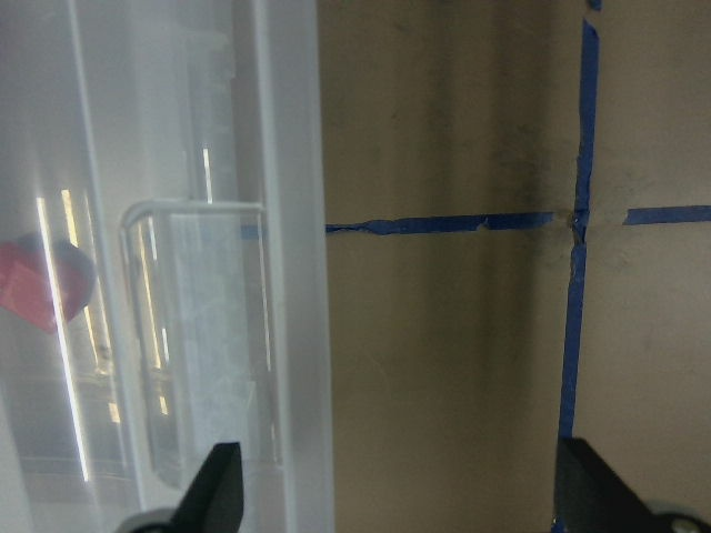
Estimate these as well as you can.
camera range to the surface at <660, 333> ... 337 millimetres
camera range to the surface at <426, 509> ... 372 millimetres
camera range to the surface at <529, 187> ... 313 millimetres
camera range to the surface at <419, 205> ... 317 millimetres
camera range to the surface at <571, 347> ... 339 millimetres
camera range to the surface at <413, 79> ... 298 millimetres
